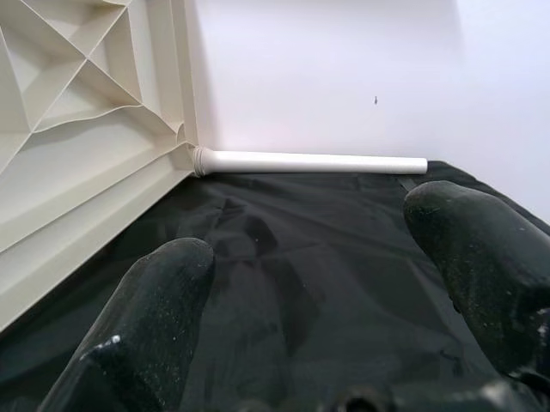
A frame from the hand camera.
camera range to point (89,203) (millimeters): 309
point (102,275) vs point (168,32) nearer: point (102,275)
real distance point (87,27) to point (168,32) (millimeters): 155
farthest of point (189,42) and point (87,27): point (189,42)
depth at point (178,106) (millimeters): 478
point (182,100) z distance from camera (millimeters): 484
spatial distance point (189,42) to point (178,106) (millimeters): 100
